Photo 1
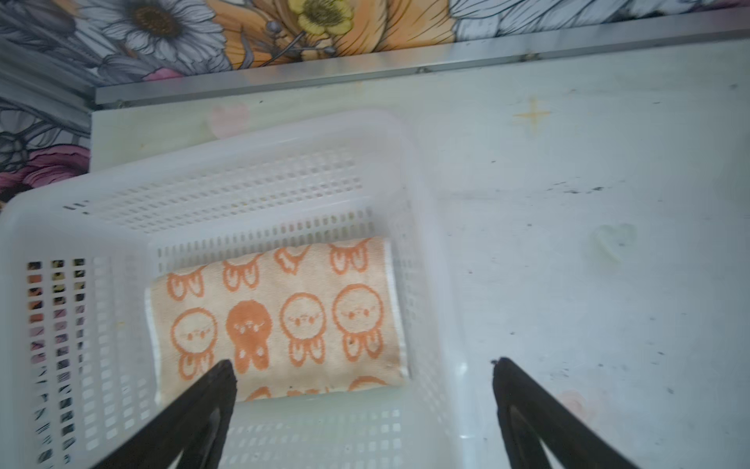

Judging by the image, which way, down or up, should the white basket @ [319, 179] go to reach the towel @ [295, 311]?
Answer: Down.
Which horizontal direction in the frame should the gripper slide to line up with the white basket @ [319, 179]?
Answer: Left.
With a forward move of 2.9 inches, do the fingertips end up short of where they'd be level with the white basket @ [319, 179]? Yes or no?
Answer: Yes.
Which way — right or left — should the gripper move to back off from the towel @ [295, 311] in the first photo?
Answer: Right.
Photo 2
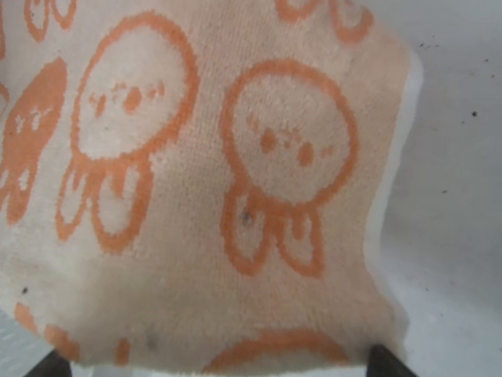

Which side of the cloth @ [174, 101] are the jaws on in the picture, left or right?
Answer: Right.
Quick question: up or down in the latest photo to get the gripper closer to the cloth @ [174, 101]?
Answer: Up.
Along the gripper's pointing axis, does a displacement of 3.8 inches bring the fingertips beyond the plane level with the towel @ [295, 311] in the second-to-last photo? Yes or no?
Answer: No.
